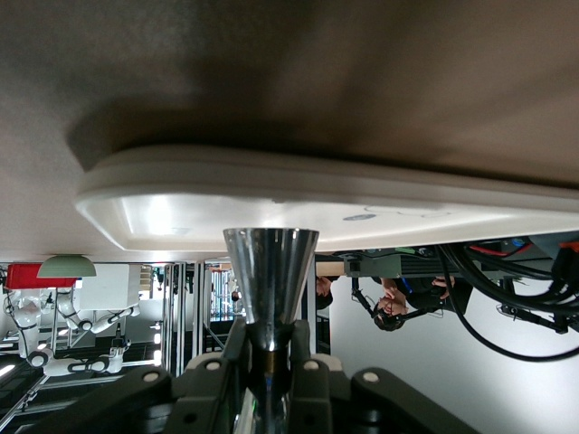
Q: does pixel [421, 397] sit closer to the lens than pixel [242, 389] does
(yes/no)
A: yes
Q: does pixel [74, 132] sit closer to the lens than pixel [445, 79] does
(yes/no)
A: no
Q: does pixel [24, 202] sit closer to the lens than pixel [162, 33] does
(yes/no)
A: no
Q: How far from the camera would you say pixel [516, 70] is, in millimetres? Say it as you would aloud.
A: sixty millimetres
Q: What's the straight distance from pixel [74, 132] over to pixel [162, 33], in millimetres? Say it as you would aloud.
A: forty-nine millimetres
